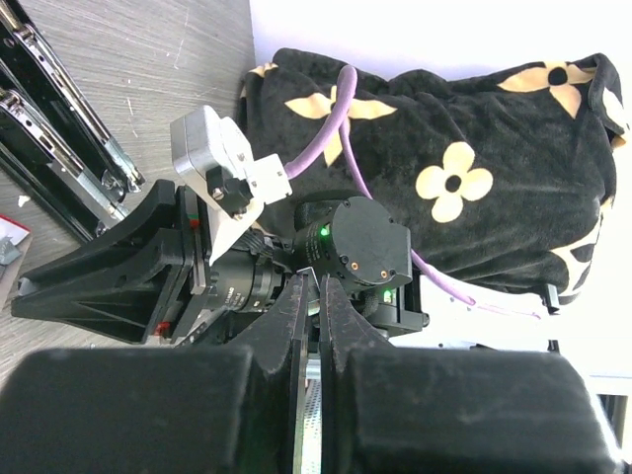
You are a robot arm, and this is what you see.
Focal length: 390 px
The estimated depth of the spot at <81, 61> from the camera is 32 centimetres.
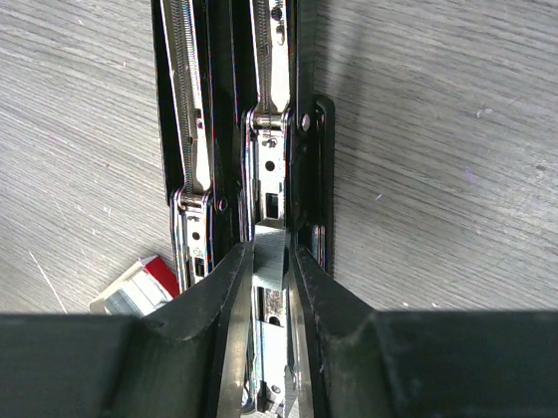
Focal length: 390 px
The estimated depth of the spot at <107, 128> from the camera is 20 centimetres.
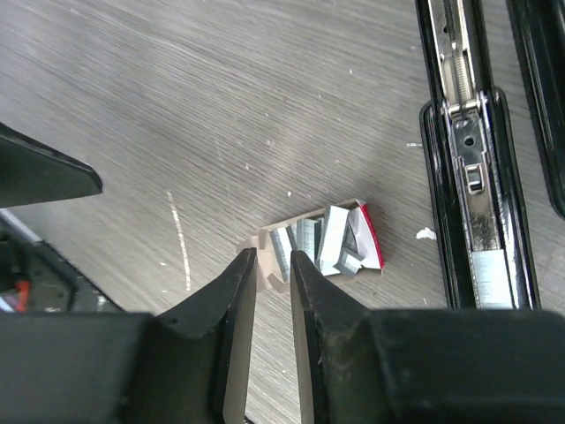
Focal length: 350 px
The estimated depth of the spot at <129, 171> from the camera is 28 centimetres.
